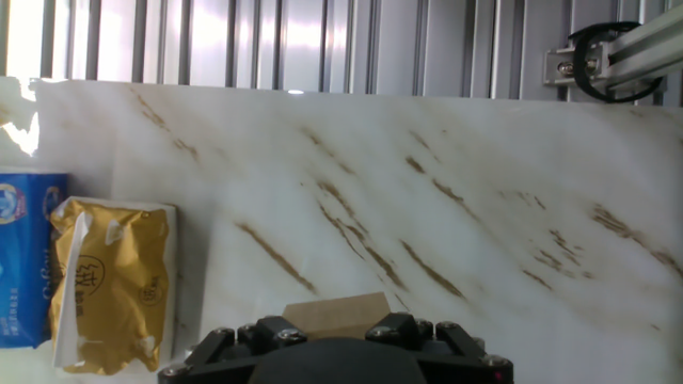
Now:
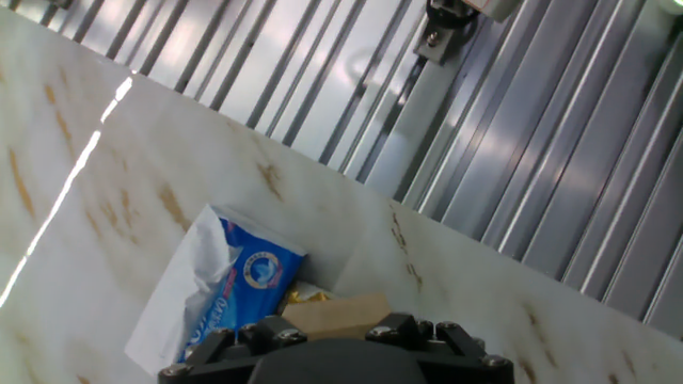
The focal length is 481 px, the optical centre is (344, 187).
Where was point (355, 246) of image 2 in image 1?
[115, 146]
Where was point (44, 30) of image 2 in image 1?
out of view
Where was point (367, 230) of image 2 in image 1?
[119, 125]
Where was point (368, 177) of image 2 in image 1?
[98, 71]
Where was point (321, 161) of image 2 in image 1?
[44, 75]
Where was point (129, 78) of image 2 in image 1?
out of view
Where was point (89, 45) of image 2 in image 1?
out of view
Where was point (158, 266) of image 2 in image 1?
out of view
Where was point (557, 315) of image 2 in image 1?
[335, 124]
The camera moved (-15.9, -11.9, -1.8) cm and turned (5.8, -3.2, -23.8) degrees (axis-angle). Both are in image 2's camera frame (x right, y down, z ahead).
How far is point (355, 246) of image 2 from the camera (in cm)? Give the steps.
In image 1: (115, 146)
Lens distortion: small
With the camera's turn undone = (115, 146) rotated by (-5.8, 3.2, 23.8) degrees = (174, 113)
Parallax in x = 174 - 355 = -181 px
Pixels from centre = 174 - 344 = -170 px
Depth = (focal length * move right - pixels from centre * move ahead) / parallax = (481 * (-15.9) - (-170) * (-1.8)) / (-181) = (-7647.9 - 306) / (-181) = -7953.9 / (-181) = 43.9 cm
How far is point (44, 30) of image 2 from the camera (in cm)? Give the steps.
In image 1: out of view, so can't triangulate
Depth by eye: about 48.2 cm
